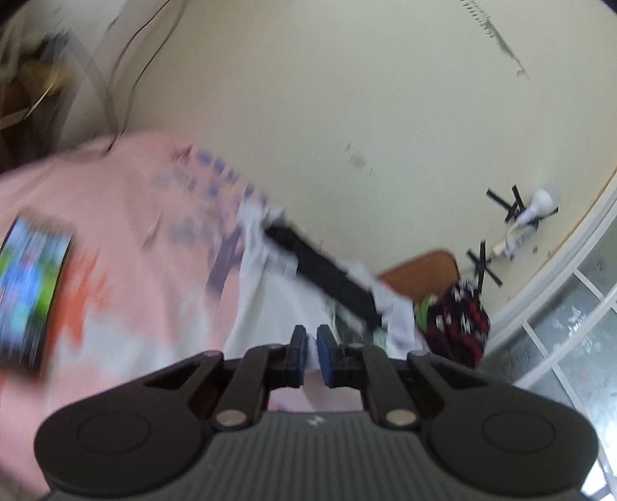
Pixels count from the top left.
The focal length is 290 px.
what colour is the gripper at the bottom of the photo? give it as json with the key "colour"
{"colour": "black"}

Can you tell me whether the point at 282,27 or the point at 446,138 is closer to the camera?
The point at 282,27

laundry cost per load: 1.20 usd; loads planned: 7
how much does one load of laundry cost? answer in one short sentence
one load of laundry costs 1.20 usd.

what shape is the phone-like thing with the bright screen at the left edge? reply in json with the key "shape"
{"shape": "rectangular"}

Am I right that the point at 484,79 is closer to the camera than the point at 526,204, or not?
Yes

depth from camera for the white bulb fitting at 540,202
Approximately 58.5 centimetres

Estimate, in the real 3D scene, the distance from the cream wall at 386,96 to the white bulb fitting at 540,202.
Approximately 50.3 centimetres

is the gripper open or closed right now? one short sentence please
the gripper looks closed or very nearly closed.

